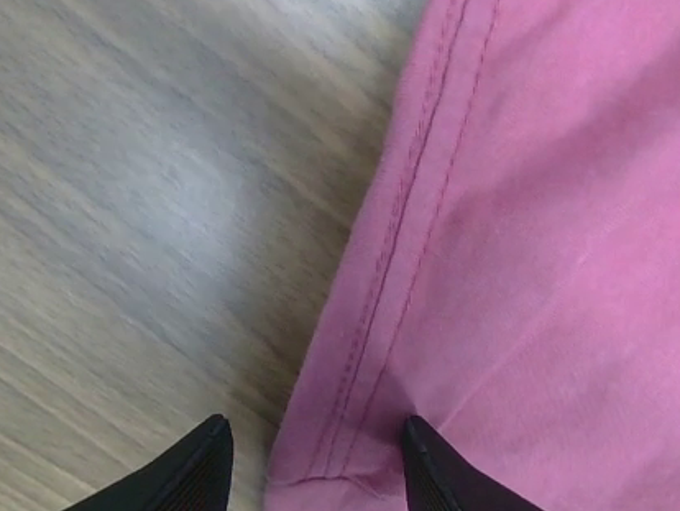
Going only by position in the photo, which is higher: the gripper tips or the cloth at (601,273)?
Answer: the cloth at (601,273)
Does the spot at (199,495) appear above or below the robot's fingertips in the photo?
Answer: below
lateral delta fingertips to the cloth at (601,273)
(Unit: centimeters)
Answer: 6.1 to the right
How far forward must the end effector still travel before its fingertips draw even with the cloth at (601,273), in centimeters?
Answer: 1.8
